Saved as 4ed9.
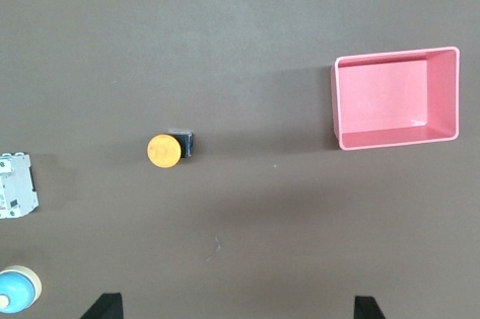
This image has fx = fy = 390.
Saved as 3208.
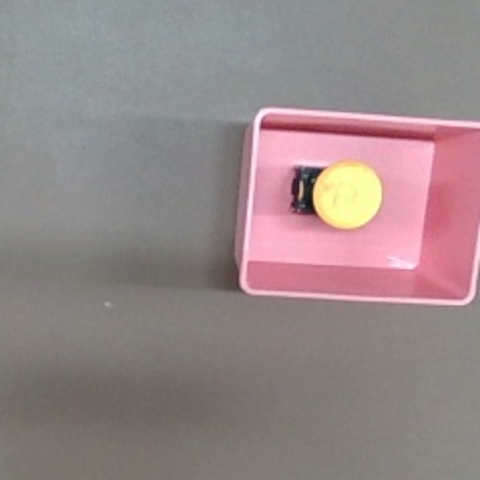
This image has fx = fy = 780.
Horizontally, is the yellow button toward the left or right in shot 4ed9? left
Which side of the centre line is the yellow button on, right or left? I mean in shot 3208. right
